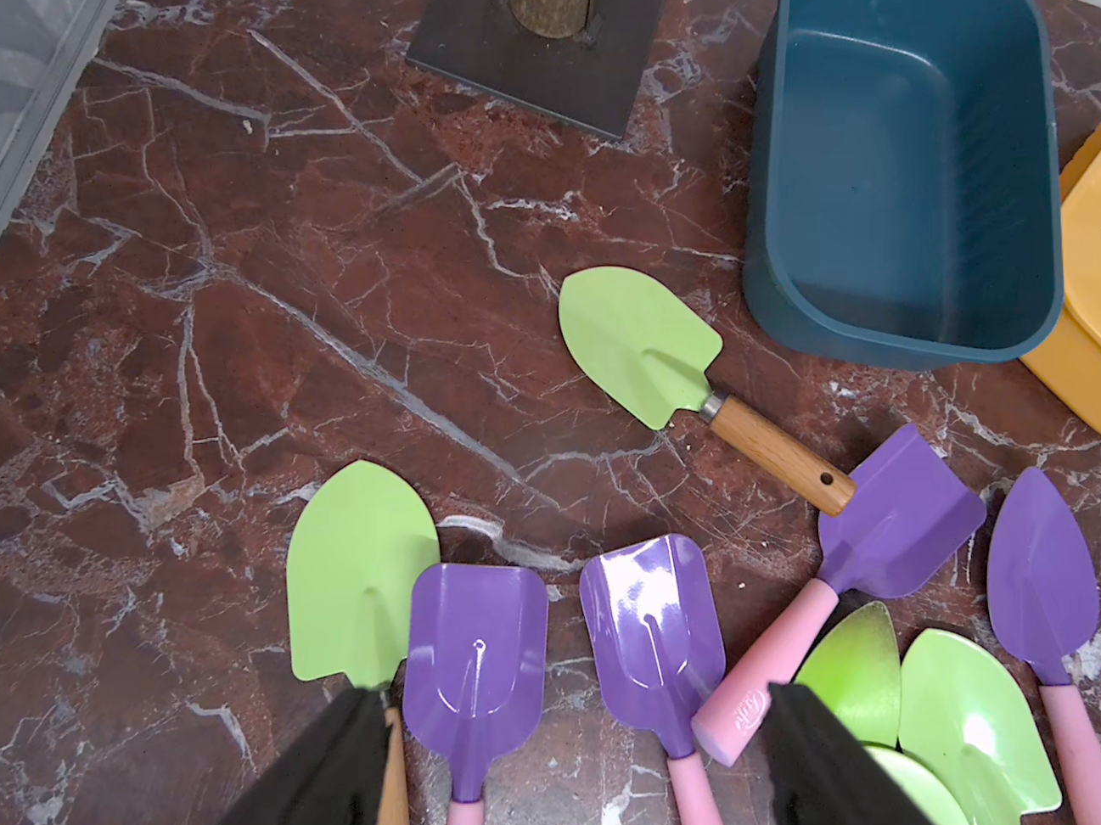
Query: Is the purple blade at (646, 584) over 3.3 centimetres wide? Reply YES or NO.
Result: YES.
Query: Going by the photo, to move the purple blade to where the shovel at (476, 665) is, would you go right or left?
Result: Left.
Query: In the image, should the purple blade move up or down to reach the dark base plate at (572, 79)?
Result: Up.
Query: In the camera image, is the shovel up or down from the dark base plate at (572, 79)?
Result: Down.
